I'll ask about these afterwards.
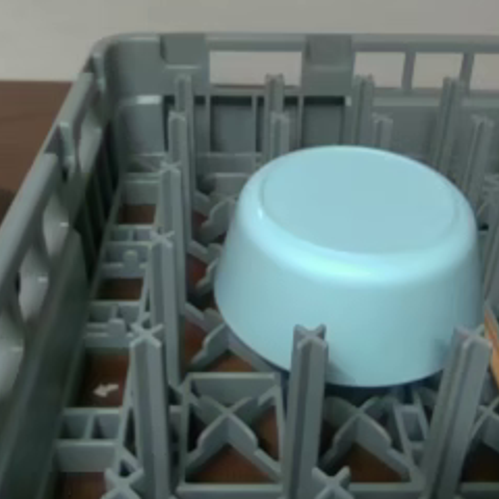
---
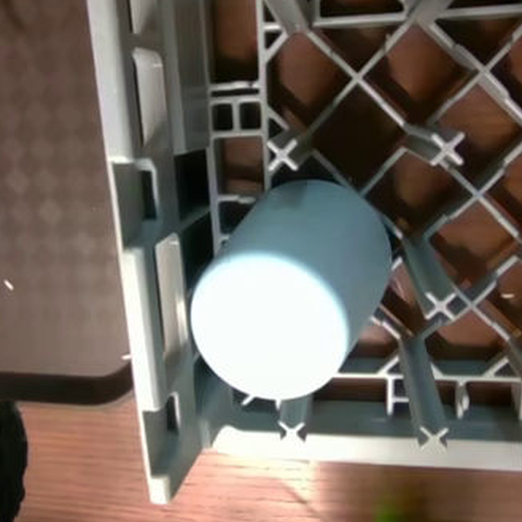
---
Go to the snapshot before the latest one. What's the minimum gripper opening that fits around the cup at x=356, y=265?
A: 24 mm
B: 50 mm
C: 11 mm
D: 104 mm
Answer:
D
